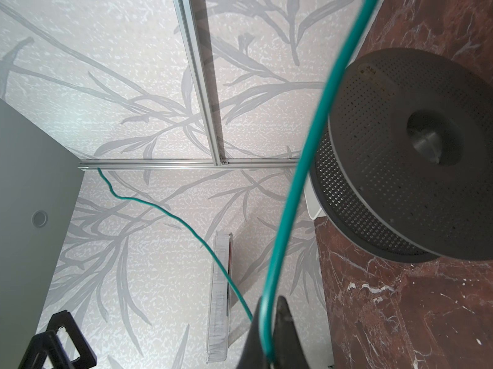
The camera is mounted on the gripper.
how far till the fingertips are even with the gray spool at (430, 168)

Approx. 98 millimetres

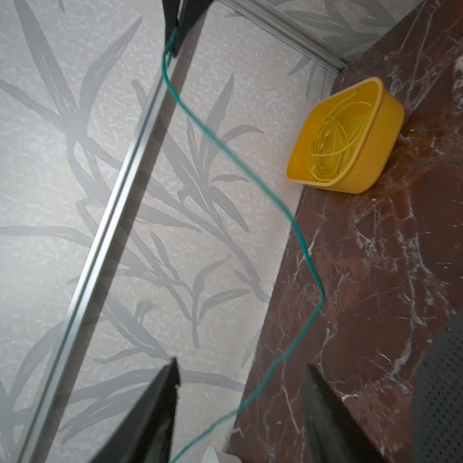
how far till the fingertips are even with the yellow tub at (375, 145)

Approx. 323 millimetres

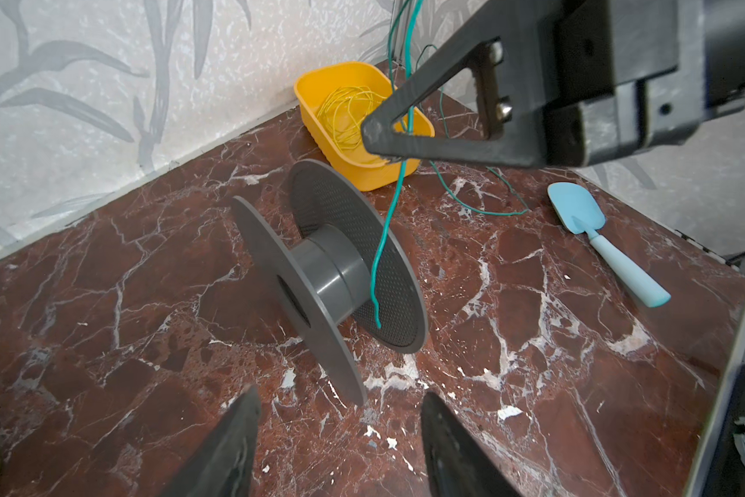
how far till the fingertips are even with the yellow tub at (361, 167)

Approx. 347 millimetres

